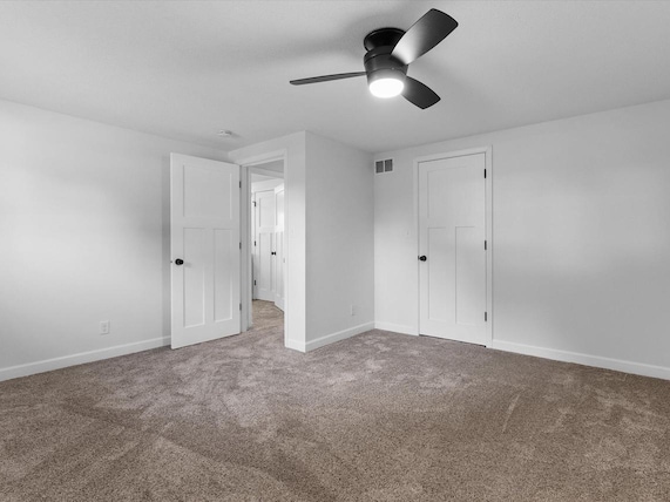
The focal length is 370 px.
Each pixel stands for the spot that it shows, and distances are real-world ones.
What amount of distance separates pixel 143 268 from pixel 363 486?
10.7 ft

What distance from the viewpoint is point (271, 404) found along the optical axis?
260 cm

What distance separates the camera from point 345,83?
9.01 ft

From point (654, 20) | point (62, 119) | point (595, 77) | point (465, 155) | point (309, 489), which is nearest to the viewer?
point (309, 489)

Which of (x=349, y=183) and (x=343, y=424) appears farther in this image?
(x=349, y=183)

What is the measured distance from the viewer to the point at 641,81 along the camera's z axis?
2.74 meters

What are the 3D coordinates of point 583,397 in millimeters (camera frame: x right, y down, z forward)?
(1831, 1076, 2711)

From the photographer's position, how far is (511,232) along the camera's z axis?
153 inches

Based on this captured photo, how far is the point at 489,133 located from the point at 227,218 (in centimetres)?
318

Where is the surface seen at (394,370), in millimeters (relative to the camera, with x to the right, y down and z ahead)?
(542, 1077, 3322)

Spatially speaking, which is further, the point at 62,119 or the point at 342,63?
the point at 62,119

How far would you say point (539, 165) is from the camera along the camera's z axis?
3703 millimetres

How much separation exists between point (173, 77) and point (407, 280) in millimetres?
3333

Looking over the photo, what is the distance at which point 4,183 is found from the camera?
3.05 meters

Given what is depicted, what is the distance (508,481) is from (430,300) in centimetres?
279

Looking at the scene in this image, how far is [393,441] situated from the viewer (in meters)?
2.10

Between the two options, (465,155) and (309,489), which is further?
(465,155)

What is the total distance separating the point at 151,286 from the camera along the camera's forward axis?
401cm

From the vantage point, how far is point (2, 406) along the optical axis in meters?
2.55

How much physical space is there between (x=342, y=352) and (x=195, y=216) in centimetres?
224

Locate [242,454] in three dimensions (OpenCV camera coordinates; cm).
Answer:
(-50, 109, 196)

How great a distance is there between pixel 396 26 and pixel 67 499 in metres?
2.83

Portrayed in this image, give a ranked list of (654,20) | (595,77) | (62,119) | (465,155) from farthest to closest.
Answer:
1. (465,155)
2. (62,119)
3. (595,77)
4. (654,20)
